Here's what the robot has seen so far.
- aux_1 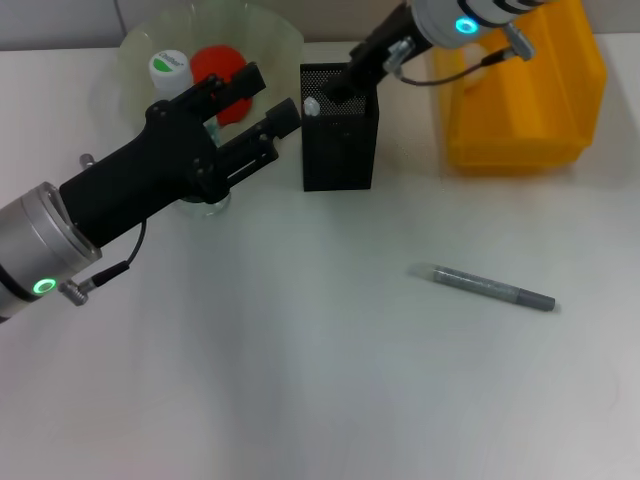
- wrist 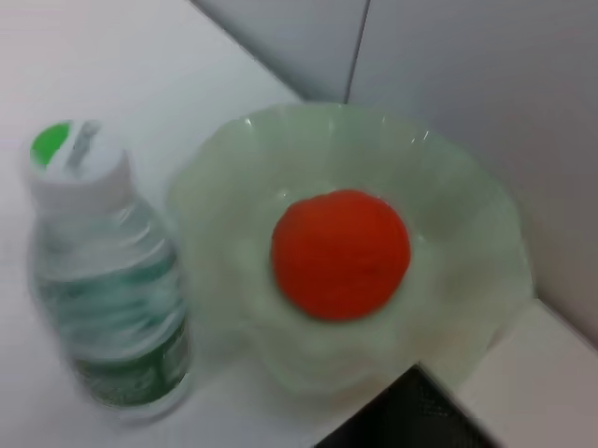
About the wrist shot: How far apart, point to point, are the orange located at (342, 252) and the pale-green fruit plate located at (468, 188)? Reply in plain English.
The direct distance between the orange located at (342, 252) and the pale-green fruit plate located at (468, 188) works out to 11.6 centimetres.
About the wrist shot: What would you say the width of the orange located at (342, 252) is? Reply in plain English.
Side to side, the width of the orange located at (342, 252) is about 8.0 centimetres.
